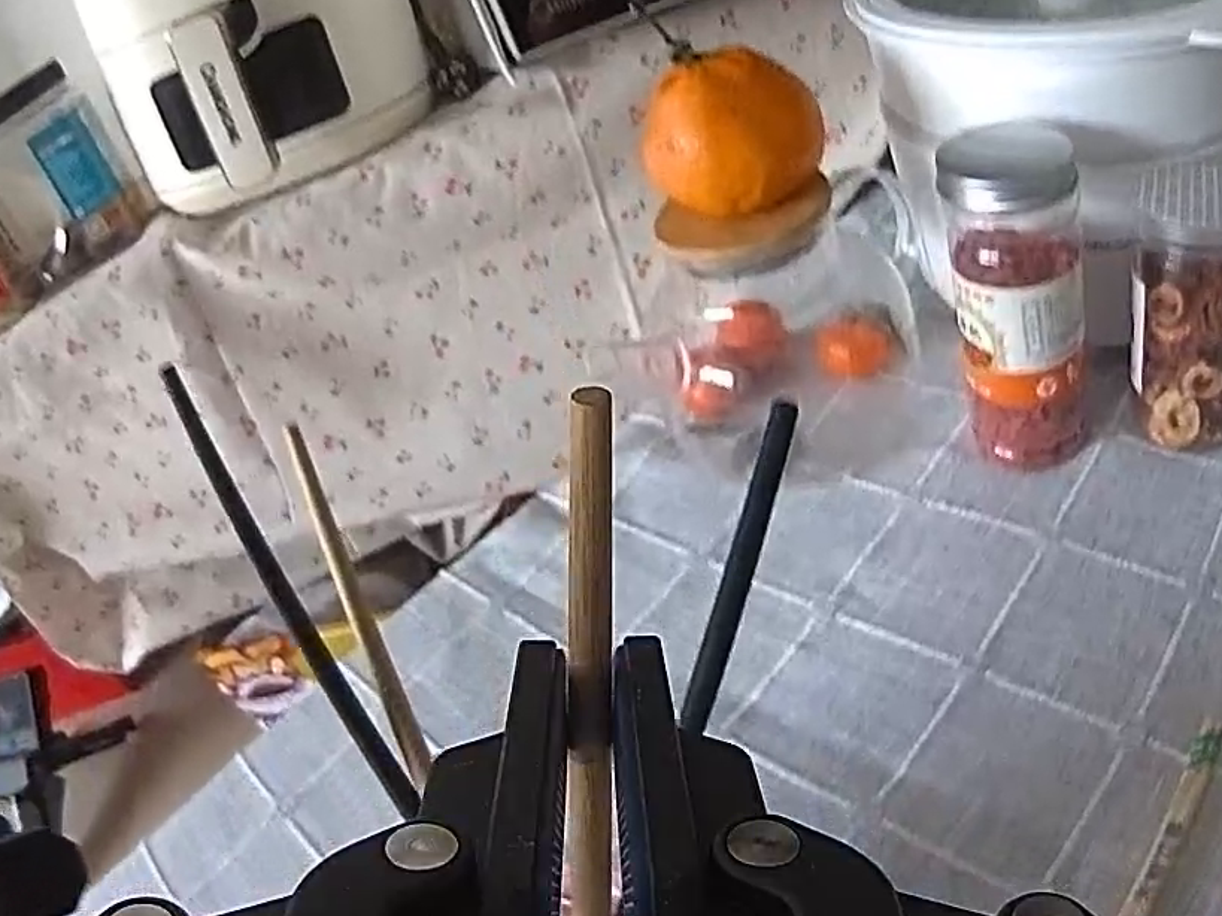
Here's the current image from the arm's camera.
Q1. If the wooden chopstick at (384, 672) slid into the squash at (733, 120), which way would the squash at (733, 120) get knocked from the camera's view, right or left?
A) left
B) right
A1. B

Q2. Suppose someone exchanges the positions of the squash at (733, 120) and the wooden chopstick at (384, 672); where would the wooden chopstick at (384, 672) sit relative to the squash at (733, 120) in the photo, right or left?
A) right
B) left
A2. A

Q3. If a photographer sorted just the wooden chopstick at (384, 672) and the squash at (733, 120) into near and far layers, would the squash at (733, 120) go in the background or the foreground?
A) the background
B) the foreground
A3. A

